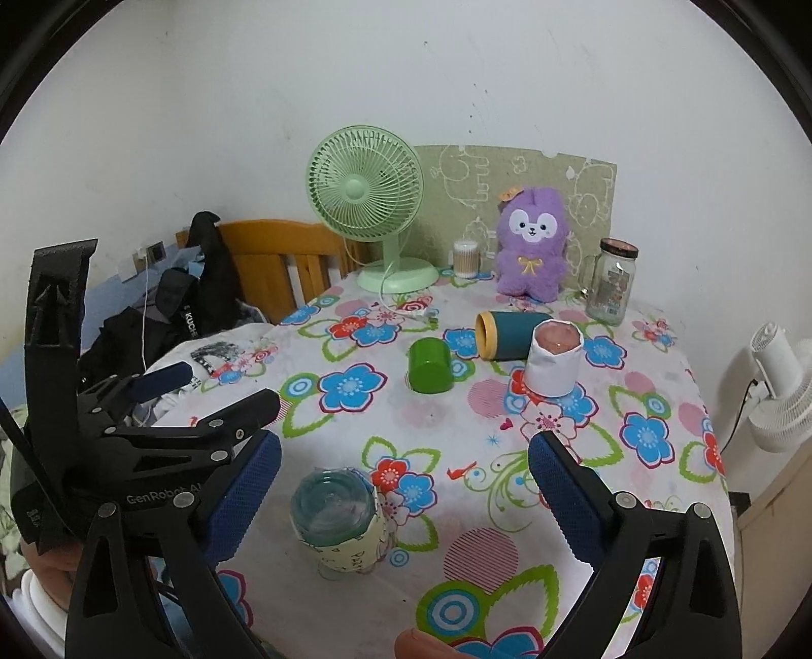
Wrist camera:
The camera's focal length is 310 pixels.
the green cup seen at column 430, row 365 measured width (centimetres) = 5
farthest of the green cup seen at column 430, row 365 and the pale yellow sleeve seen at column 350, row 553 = green cup
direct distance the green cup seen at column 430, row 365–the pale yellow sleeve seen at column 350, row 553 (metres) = 0.22
